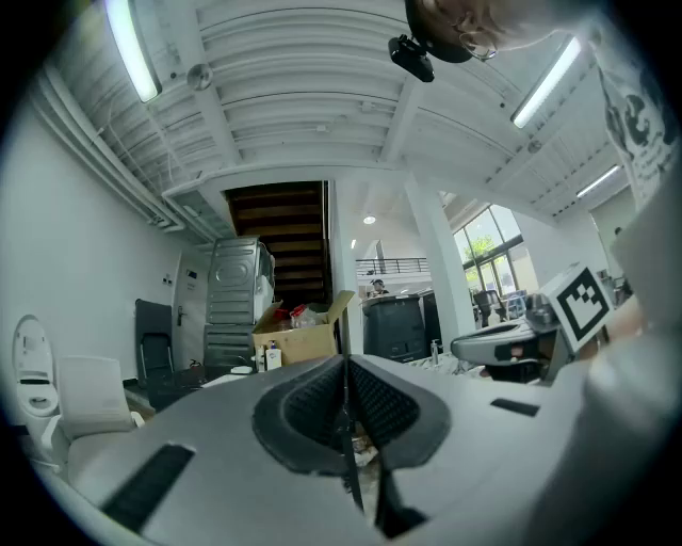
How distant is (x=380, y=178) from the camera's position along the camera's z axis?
1.678 meters

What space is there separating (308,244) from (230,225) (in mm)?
1300

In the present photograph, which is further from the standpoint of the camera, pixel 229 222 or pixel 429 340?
pixel 229 222

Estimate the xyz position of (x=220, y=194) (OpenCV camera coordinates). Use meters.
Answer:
(-1.503, -0.963, 1.570)

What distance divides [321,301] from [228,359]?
80.15 inches

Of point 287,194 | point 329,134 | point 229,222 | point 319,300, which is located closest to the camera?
point 329,134

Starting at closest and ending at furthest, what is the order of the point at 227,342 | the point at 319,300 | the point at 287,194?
the point at 227,342 < the point at 287,194 < the point at 319,300

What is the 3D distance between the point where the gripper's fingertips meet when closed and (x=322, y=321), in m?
1.340

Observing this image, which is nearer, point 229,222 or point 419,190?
point 419,190

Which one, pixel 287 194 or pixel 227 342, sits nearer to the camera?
pixel 227 342

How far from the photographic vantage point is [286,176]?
1.544 metres

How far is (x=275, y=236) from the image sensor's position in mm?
2188

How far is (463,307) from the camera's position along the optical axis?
1.132 m

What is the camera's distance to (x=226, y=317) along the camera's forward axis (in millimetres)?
1183

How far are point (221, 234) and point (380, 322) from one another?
2914 millimetres

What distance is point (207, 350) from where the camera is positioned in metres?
1.071

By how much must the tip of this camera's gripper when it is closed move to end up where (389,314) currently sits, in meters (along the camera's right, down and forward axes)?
(0.412, 0.317, 1.285)

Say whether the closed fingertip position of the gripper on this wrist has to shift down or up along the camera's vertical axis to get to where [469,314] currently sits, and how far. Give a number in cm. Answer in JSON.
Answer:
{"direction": "down", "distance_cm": 28.9}

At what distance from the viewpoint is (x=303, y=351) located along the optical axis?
0.950 metres

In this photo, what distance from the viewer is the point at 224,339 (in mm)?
1126

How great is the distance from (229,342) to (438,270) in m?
1.929

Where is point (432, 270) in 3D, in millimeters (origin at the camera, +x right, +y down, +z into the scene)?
(857, -27, 1430)

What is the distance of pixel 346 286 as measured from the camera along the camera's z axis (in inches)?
52.53

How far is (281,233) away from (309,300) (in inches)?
55.15

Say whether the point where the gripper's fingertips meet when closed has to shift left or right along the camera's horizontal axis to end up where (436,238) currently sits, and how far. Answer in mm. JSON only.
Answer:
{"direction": "right", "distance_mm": 840}

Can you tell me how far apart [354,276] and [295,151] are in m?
1.505

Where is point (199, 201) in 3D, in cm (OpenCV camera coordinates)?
(-203.6, -102.9, 172.3)
